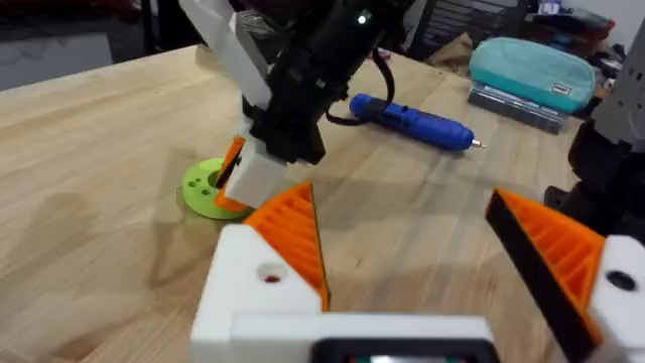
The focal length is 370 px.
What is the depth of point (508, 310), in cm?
36.0
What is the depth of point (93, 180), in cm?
39.5
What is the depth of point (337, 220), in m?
0.416
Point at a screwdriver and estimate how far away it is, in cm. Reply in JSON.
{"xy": [413, 120], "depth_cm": 58.4}
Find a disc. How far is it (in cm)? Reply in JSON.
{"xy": [205, 189], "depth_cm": 38.6}
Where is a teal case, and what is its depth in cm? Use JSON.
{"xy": [533, 66], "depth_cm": 74.0}
